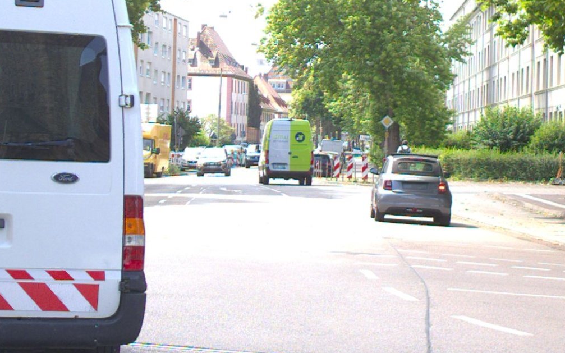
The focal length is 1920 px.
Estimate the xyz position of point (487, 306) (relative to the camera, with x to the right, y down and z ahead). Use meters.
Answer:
(1.81, 1.14, 17.12)

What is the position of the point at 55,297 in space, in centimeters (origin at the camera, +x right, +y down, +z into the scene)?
(-108, 57, 917)

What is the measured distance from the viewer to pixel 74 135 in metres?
11.8

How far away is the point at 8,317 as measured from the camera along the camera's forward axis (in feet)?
30.1

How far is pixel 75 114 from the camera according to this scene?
1168 cm

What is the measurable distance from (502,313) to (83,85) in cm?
761

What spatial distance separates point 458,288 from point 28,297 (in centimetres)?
1043

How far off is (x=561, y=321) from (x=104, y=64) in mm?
6837

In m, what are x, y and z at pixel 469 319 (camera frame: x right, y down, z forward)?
(1.53, 1.15, 15.76)

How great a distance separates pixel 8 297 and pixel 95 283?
1.38 feet

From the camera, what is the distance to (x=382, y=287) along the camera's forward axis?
1888 cm

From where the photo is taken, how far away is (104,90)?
9.94 metres

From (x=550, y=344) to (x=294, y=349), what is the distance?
6.64 ft

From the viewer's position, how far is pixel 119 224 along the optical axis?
9305 millimetres

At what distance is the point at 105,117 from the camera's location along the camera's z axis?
32.3ft

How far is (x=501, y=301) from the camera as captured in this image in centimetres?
1768

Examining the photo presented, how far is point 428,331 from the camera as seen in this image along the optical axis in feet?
47.9
